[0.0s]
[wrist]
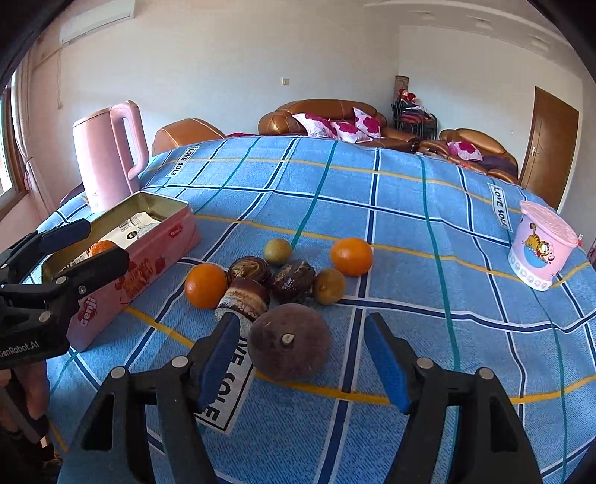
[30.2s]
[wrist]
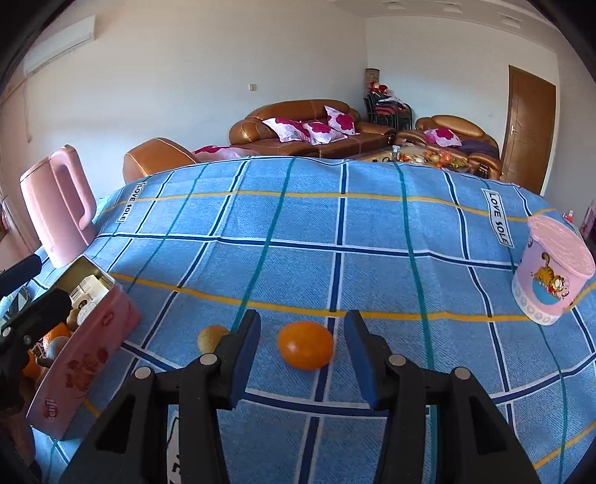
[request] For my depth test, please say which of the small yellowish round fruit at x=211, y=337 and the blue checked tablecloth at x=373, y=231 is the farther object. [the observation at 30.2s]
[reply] blue checked tablecloth
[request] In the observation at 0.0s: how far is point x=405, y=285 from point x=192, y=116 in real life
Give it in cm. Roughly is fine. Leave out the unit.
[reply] 246
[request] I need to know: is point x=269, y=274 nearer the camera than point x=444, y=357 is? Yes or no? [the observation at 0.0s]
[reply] No
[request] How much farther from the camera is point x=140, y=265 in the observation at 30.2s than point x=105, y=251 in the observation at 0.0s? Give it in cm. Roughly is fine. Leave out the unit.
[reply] 15
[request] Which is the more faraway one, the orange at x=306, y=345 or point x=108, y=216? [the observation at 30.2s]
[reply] point x=108, y=216
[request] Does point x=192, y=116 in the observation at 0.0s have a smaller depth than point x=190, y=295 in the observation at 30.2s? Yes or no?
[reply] No
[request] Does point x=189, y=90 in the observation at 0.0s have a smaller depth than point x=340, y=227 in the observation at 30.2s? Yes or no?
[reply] No
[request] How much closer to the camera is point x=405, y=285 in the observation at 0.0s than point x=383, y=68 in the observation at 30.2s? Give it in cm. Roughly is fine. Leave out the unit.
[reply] 269
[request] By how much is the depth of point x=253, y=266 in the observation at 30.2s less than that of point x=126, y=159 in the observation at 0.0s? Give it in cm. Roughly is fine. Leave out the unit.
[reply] 11
